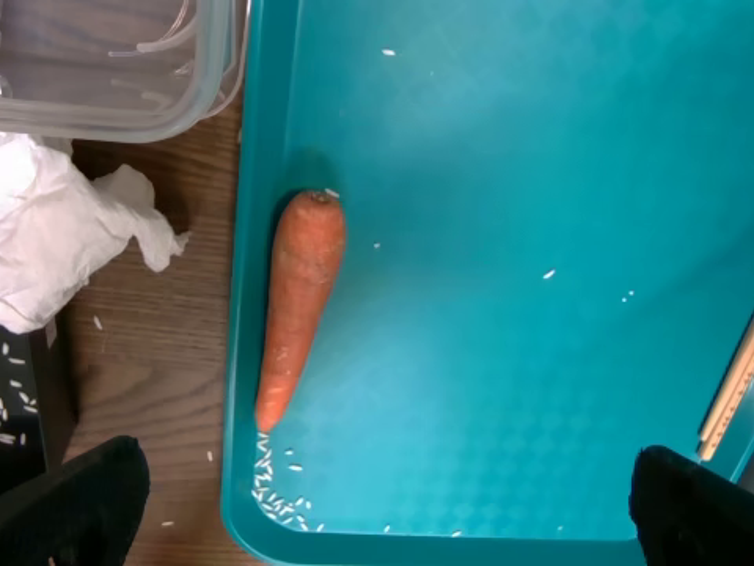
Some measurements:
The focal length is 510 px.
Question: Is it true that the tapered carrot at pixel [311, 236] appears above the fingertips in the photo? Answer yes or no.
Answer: yes

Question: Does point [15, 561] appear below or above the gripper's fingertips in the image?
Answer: below

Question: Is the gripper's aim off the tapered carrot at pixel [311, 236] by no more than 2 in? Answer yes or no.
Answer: yes

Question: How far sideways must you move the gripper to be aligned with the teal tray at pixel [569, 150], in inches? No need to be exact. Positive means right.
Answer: 3

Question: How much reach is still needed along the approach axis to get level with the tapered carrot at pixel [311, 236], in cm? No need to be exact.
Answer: 12

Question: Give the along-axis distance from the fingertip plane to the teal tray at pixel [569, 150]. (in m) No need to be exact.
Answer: 0.16

